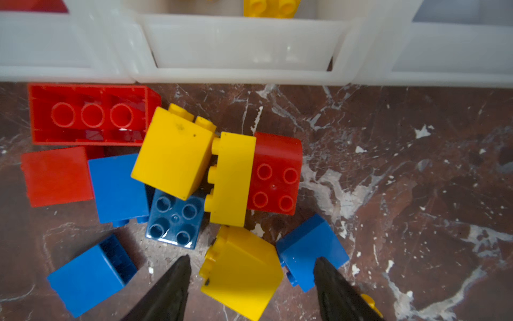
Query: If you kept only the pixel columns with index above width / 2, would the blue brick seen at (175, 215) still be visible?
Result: No
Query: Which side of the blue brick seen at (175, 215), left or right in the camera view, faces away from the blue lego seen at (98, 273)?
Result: Right
